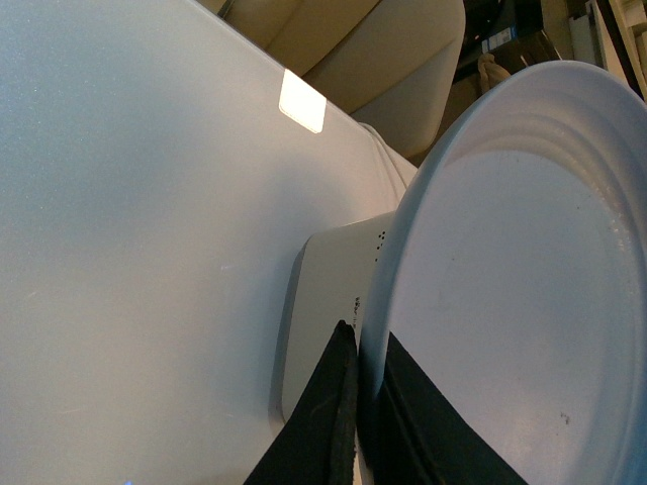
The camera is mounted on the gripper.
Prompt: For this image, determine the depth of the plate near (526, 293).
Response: 14.8 cm.

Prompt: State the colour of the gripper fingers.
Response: The gripper fingers are black.

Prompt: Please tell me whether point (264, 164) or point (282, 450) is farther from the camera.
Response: Point (264, 164).

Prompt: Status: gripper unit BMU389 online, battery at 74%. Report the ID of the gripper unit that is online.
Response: The gripper unit's ID is BMU389.

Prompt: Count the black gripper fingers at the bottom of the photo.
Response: Two fingers

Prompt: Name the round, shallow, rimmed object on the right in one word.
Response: Plate

